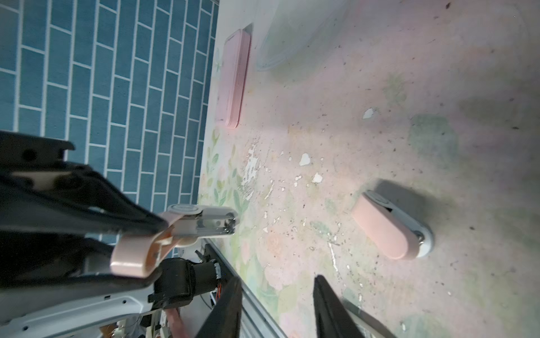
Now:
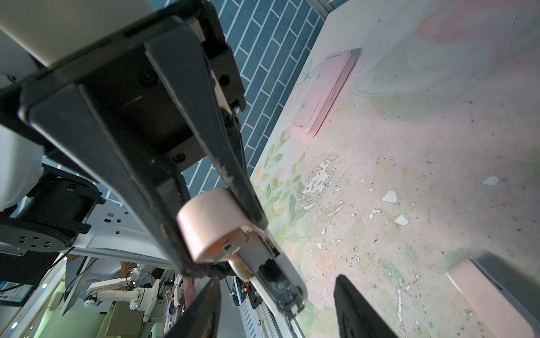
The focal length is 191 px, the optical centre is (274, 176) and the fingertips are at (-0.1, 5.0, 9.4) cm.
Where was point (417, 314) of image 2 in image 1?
[346, 259]
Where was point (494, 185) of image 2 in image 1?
[370, 117]
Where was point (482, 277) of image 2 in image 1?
[370, 204]
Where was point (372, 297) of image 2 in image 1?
[313, 259]
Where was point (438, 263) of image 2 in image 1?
[350, 205]
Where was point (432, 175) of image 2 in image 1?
[328, 126]
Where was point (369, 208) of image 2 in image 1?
[292, 177]
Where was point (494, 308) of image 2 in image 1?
[382, 230]
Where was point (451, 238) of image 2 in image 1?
[354, 179]
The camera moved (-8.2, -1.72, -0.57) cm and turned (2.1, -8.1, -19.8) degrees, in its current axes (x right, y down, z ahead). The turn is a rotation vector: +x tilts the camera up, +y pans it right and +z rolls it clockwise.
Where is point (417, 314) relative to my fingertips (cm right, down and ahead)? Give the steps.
In image 1: (346, 259)
Lens distortion: small
Without the rotation = (346, 259) rotated by (-2.1, 8.1, 19.8) degrees = (343, 298)
Parallax in x = 343 - 417 = -74 px
Pixels from centre = 343 - 274 = 69 px
Depth = (focal length * move right - pixels from centre * move ahead) / parallax = (191 * (-8.2) - 69 * (-0.57)) / (-74) = (-1566.2 - (-39.33)) / (-74) = -1526.87 / (-74) = 20.6 cm
Right of the camera ≈ 15.5 cm
Down from the camera ≈ 14.0 cm
From the fingertips = (right, down, depth) - fingertips = (15.5, 14.0, 20.6) - (-0.1, 5.0, 9.4) = (15.6, 9.0, 11.2) cm
Would the fingertips close on that exact spot? no
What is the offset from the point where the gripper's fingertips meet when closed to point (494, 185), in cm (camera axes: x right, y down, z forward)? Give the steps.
In image 1: (370, 117)
Lens distortion: small
Without the rotation = (370, 117) rotated by (-2.1, 8.1, 19.8) degrees = (420, 163)
Parallax in x = 420 - 494 = -74 px
Pixels from centre = 420 - 274 = 146 px
Depth = (focal length * move right - pixels from centre * move ahead) / parallax = (191 * (-8.2) - 146 * (-0.57)) / (-74) = (-1566.2 - (-83.22)) / (-74) = -1482.98 / (-74) = 20.0 cm
Right of the camera ≈ 23.2 cm
Down from the camera ≈ 0.8 cm
From the fingertips = (right, down, depth) - fingertips = (23.2, 0.8, 20.0) - (-0.1, 5.0, 9.4) = (23.3, -4.2, 10.6) cm
Would the fingertips close on that exact spot? no
